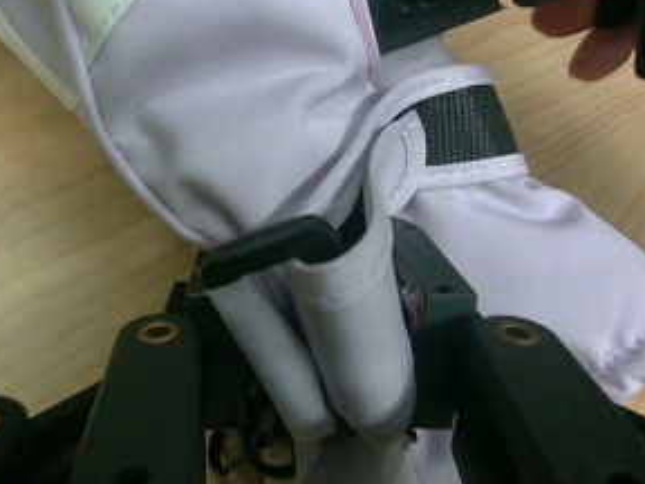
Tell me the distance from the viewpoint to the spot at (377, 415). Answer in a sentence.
Looking through the camera, the spot at (377, 415) is about 7.5 centimeters away.
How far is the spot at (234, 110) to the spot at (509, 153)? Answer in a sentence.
As the crow flies, the spot at (234, 110) to the spot at (509, 153) is 6.3 centimeters.
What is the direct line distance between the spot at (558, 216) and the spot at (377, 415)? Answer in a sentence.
The Euclidean distance from the spot at (558, 216) to the spot at (377, 415) measures 7.0 centimeters.
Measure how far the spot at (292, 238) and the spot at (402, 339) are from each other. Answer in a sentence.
The spot at (292, 238) and the spot at (402, 339) are 2.3 centimeters apart.
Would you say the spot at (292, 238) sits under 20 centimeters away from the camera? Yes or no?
yes
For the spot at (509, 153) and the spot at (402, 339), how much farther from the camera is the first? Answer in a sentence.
Taking the spot at (402, 339) as the reference, the spot at (509, 153) is farther away by 3.6 centimeters.
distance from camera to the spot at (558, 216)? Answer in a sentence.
The photo places the spot at (558, 216) at a depth of 11.8 centimeters.
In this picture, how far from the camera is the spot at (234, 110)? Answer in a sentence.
Relative to the camera, the spot at (234, 110) sits at a depth of 8.3 centimeters.
